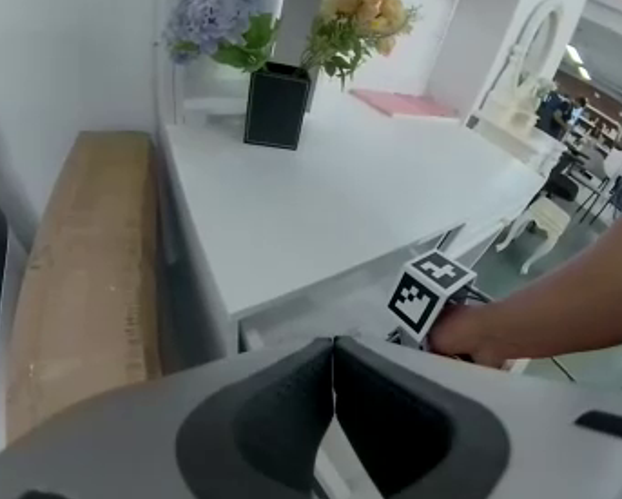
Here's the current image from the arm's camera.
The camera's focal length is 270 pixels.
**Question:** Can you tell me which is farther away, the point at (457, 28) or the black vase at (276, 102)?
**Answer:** the point at (457, 28)

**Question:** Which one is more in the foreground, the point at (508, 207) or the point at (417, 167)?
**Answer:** the point at (417, 167)

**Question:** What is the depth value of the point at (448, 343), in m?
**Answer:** 0.280 meters

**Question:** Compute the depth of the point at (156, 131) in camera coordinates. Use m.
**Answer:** 0.586 meters

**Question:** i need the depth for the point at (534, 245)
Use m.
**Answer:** 1.792 meters

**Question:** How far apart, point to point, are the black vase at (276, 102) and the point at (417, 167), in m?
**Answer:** 0.304 meters

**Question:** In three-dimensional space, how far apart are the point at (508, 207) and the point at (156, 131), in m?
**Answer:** 0.903 meters

